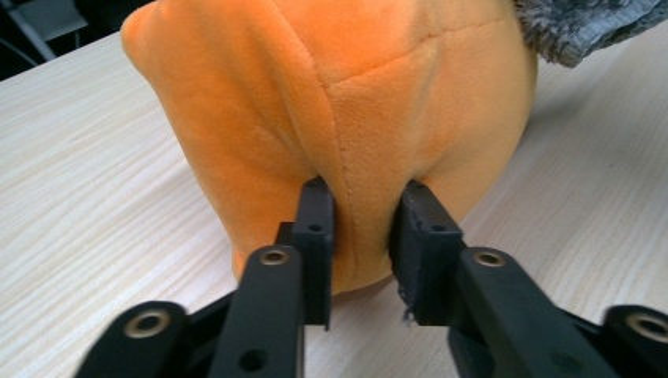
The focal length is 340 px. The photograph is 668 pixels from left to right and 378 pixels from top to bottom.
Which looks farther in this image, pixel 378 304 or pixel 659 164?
pixel 659 164

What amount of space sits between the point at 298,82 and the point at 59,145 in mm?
228

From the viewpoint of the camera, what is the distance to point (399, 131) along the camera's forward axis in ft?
0.26

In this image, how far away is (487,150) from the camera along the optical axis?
101 millimetres

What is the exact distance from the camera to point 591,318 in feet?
0.37

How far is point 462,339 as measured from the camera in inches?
2.69

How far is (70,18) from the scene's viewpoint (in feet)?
4.04

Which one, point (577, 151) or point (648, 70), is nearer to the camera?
point (577, 151)

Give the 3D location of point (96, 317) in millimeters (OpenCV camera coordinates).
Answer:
(-98, 53, 140)

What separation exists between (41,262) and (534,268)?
0.22 m

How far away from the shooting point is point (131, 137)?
0.22 metres

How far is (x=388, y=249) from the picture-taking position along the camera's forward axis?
3.84 inches

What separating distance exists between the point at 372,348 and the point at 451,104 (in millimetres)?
84

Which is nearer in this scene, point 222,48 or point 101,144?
point 222,48

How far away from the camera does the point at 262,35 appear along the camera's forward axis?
2.95 inches

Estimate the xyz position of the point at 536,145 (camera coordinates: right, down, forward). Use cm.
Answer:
(10.2, -2.2, 17.1)

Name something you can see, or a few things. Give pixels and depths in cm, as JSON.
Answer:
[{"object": "table", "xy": [95, 158], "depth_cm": 21.4}, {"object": "orange plush", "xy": [339, 118], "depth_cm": 7.5}]

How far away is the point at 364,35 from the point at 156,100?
22.1 centimetres
